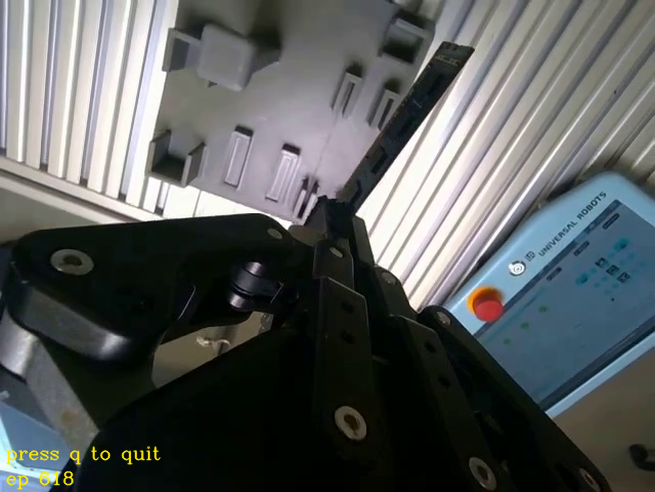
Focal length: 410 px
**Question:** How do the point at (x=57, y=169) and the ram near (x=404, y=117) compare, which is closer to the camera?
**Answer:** the ram near (x=404, y=117)

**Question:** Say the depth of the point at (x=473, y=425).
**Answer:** approx. 7.2 cm

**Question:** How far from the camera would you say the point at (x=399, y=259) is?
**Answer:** approx. 45.1 cm

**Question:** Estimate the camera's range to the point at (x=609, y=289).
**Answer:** approx. 42.6 cm

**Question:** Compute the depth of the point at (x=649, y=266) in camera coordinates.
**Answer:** approx. 41.0 cm

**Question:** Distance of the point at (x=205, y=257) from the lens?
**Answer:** approx. 8.9 cm

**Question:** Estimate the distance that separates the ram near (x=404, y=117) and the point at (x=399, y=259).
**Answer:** approx. 31.3 cm

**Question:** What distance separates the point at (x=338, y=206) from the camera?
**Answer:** approx. 15.7 cm

